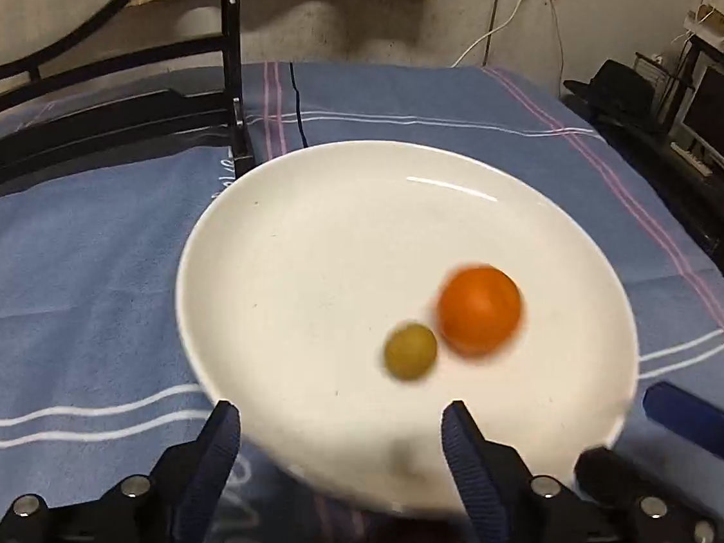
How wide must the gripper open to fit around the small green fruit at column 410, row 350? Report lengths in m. 0.025 meters
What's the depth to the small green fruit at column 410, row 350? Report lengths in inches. 6.7 inches
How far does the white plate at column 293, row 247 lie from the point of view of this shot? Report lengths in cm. 23.3 centimeters
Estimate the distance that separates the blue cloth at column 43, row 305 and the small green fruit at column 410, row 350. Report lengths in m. 0.221 meters
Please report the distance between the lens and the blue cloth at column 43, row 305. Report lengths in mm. 200 millimeters
